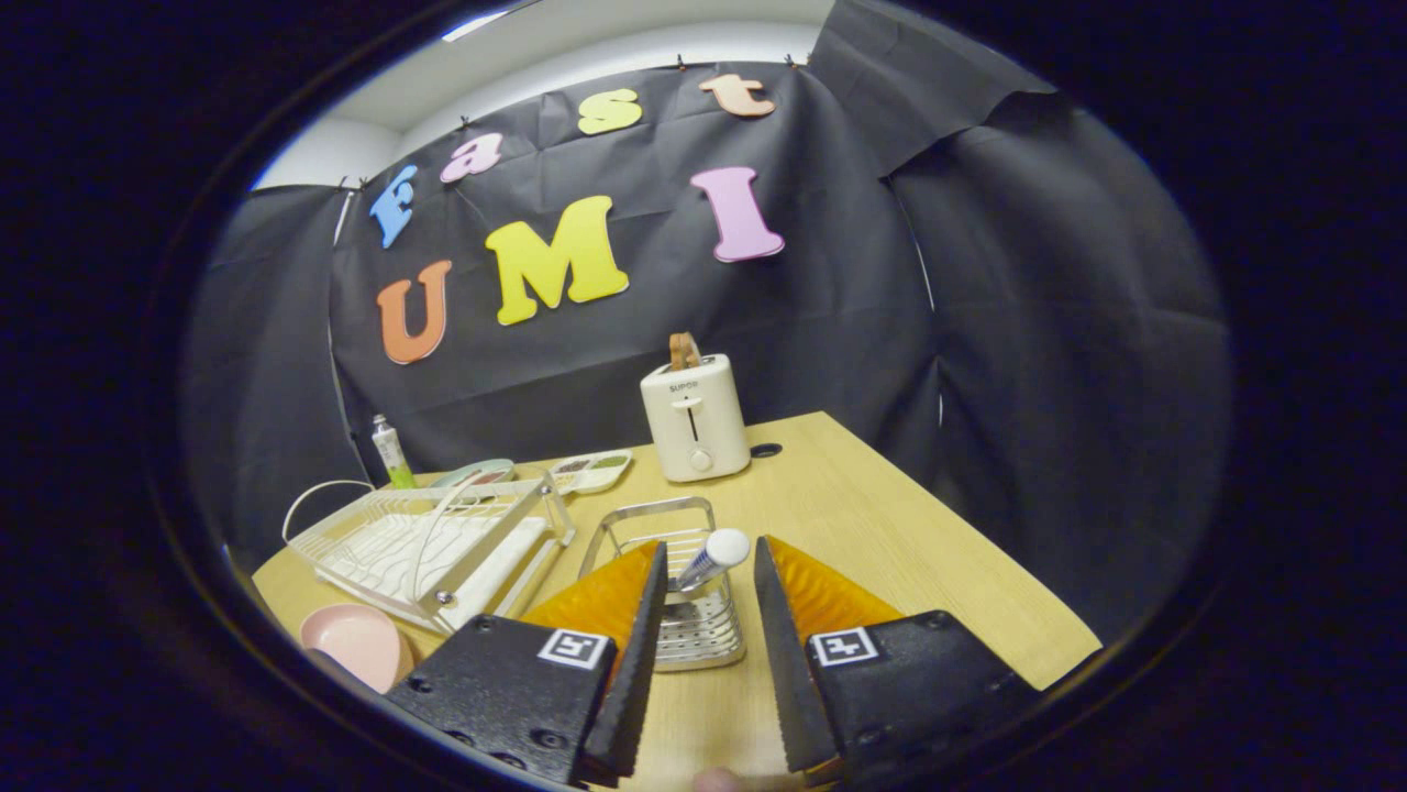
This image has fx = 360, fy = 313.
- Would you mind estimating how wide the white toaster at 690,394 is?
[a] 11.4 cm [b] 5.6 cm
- a
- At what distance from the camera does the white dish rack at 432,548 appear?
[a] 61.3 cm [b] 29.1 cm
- b
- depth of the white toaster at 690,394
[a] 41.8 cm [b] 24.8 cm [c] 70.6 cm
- a
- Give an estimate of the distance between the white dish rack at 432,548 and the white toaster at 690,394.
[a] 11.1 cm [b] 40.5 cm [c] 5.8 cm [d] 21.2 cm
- b
